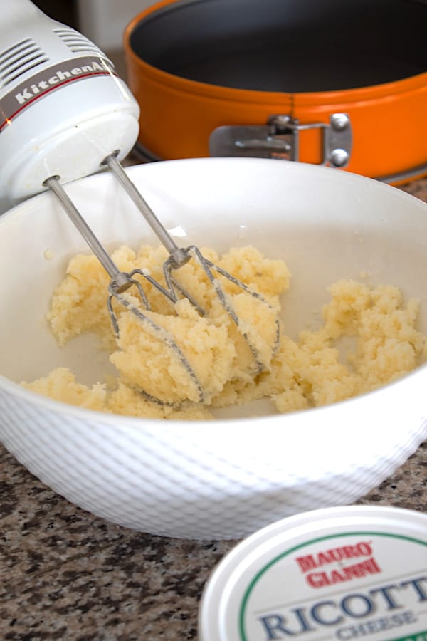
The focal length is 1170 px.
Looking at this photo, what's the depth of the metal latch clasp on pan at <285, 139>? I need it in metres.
0.712 m
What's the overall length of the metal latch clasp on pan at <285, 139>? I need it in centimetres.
8.7 cm
